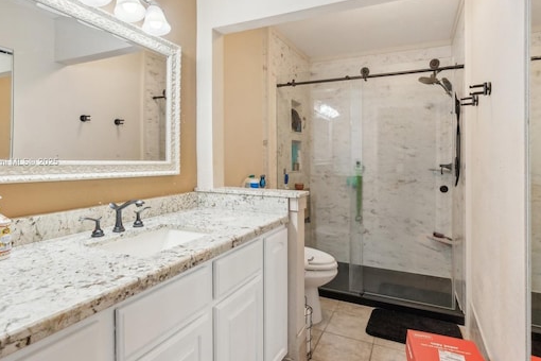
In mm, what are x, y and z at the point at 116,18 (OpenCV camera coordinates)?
(-757, -794, 1417)

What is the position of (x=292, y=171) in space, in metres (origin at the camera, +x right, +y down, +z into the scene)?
(0.23, -0.11, 3.31)

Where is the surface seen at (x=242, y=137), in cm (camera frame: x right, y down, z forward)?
(-24, -36, 250)

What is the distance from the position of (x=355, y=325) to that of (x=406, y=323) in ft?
1.31

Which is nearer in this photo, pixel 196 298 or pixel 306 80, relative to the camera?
pixel 196 298

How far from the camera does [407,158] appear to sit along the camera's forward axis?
3246 millimetres

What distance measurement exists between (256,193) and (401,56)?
2632mm

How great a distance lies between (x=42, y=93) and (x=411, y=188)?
3209 millimetres

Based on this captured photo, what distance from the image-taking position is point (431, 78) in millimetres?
2796

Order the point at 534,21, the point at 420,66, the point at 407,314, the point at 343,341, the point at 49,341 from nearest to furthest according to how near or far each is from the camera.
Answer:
the point at 49,341 < the point at 534,21 < the point at 343,341 < the point at 407,314 < the point at 420,66

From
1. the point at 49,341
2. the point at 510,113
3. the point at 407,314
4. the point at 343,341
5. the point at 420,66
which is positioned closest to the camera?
the point at 49,341

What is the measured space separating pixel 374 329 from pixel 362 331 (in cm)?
10

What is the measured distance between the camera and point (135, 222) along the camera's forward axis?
1.47 m

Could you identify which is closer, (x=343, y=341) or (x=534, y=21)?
(x=534, y=21)

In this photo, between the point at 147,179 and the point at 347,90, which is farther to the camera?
the point at 347,90

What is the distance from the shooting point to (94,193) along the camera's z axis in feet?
4.59

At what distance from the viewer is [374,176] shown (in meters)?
3.39

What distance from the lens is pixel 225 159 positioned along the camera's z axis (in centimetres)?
229

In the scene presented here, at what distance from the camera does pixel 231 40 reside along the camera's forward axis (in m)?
2.37

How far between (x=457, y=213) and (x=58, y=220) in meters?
2.94

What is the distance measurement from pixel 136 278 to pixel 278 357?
1.14 m

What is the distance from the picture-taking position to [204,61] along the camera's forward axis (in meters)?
1.97

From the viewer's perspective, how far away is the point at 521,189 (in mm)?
1049
